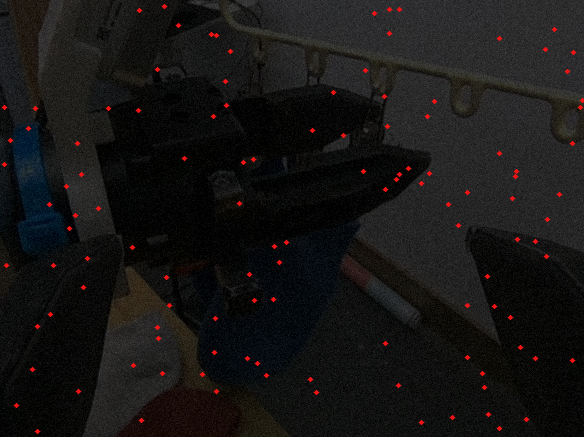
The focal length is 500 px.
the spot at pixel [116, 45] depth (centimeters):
12.9
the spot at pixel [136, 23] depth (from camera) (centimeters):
12.9
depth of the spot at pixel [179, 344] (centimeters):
39.2
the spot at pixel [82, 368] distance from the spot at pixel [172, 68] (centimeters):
13.4
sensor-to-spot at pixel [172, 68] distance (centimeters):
18.6
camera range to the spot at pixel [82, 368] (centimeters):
8.1
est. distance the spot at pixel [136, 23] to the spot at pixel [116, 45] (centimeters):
0.8
